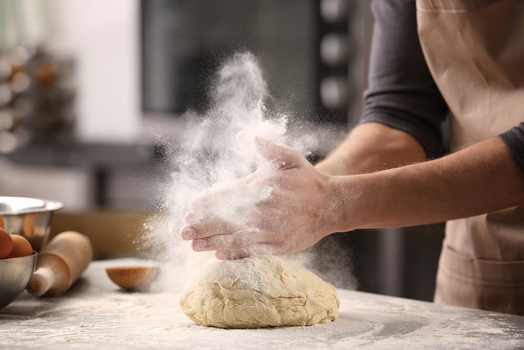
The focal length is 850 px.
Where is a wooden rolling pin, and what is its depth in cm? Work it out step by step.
Location: (60, 264)
Opposite edges: (35, 295), (84, 235)
Apparent size = √((84 − 35)² + (295 − 235)²) = 77 px
Actual size ≈ 11.9 cm
Distance from the camera = focal length × actual size ÷ apparent size = 850 × 11.9 ÷ 77 = 131.4 cm
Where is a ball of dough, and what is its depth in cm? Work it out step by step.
Location: (258, 295)
Opposite edges: (181, 295), (337, 298)
Apparent size = √((337 − 181)² + (298 − 295)²) = 156 px
Actual size ≈ 20.2 cm
Distance from the camera = focal length × actual size ÷ apparent size = 850 × 20.2 ÷ 156 = 110.1 cm
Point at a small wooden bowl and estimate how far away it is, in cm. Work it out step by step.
Location: (134, 276)
Opposite edges: (107, 275), (156, 276)
Apparent size = √((156 − 107)² + (276 − 275)²) = 49 px
Actual size ≈ 7.4 cm
Distance from the camera = focal length × actual size ÷ apparent size = 850 × 7.4 ÷ 49 = 128.4 cm
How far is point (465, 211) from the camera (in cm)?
116.3
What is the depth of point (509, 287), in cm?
127.5
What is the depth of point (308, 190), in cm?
111.1
